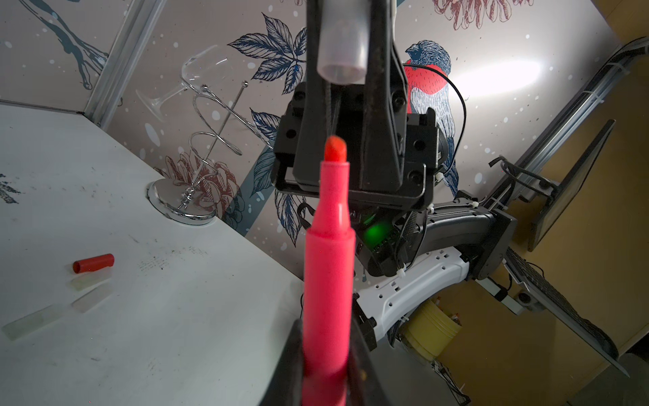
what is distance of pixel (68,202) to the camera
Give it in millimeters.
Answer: Maybe 365 mm.
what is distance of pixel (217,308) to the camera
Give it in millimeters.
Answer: Maybe 388 mm.
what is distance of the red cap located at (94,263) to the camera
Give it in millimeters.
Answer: Maybe 306 mm.
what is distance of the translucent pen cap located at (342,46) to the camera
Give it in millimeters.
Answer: Maybe 68 mm.
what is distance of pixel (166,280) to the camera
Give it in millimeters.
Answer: Maybe 370 mm.
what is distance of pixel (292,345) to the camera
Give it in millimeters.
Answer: Maybe 68 mm.
